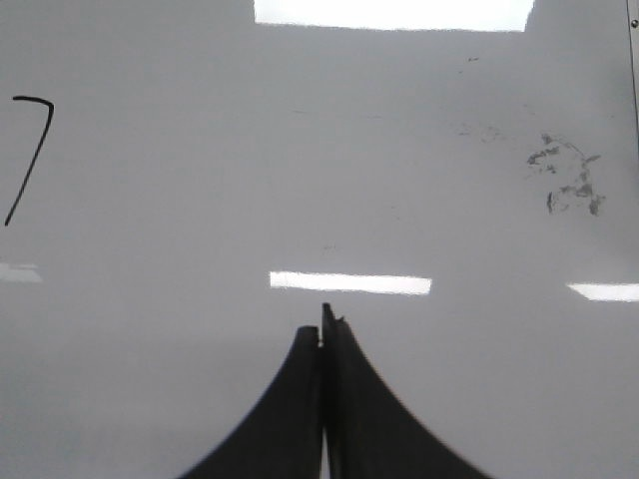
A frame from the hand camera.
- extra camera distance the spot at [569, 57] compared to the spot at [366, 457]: 12.2 inches
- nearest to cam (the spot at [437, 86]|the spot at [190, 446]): the spot at [190, 446]
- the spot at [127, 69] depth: 14.5 inches
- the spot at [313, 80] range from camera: 14.5 inches
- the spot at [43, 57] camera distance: 14.5 inches
